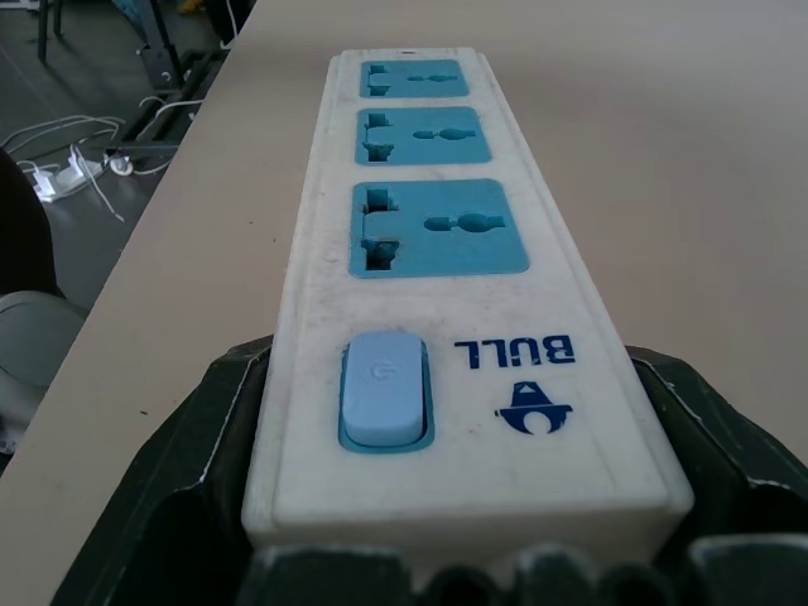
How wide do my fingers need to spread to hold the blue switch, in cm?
1.1 cm
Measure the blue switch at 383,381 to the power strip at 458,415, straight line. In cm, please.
1.1 cm
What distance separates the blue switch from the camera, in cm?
6.6 cm
